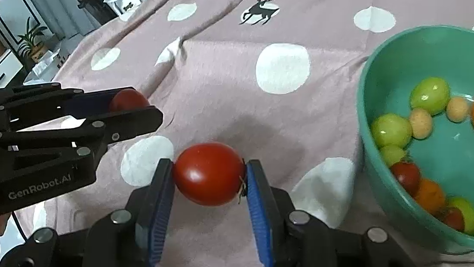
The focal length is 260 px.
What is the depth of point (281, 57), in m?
0.31
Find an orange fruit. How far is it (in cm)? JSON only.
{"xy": [429, 195], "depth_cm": 12.6}
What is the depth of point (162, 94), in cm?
36.2
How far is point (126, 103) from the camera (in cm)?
17.4
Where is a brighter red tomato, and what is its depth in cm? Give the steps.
Position in the image: (207, 172)
Opposite edges: (174, 163), (241, 182)
Span in the image = √((241 − 174)² + (182 − 163)²) = 70 px
Actual span ≈ 3.1 cm
Distance = focal length × actual span / span in the image = 260 × 3.1 / 70 = 11.5 cm
